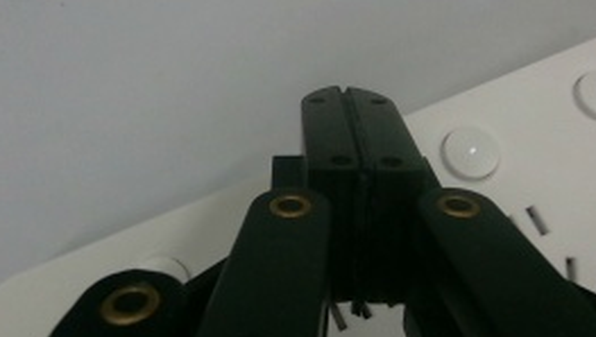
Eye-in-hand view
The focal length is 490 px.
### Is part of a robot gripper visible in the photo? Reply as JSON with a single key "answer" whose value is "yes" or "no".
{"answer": "yes"}

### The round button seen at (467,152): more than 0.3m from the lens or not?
No.

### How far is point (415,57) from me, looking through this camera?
Approximately 0.173m.

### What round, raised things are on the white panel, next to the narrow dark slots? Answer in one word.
buttons

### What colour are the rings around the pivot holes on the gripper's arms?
gold or brass

